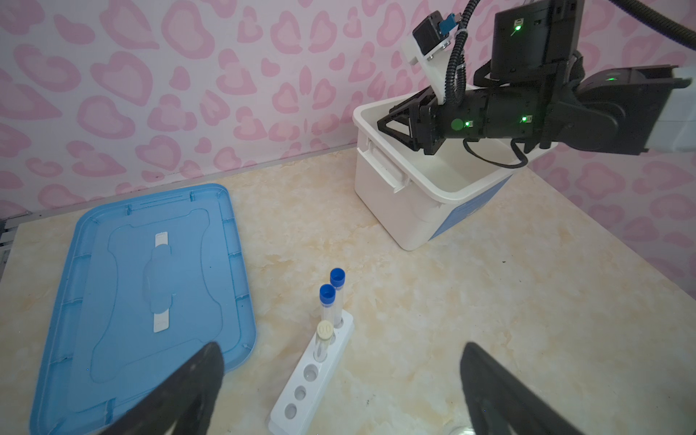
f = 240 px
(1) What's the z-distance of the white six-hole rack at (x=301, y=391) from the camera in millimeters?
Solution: 288 millimeters
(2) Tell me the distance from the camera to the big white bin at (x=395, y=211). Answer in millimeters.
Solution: 437 millimeters
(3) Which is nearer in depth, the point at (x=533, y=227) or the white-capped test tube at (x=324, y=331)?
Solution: the white-capped test tube at (x=324, y=331)
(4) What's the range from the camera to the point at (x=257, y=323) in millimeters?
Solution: 366 millimeters
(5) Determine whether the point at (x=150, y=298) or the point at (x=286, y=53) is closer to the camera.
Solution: the point at (x=150, y=298)
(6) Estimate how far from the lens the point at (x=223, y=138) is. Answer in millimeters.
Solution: 519 millimeters
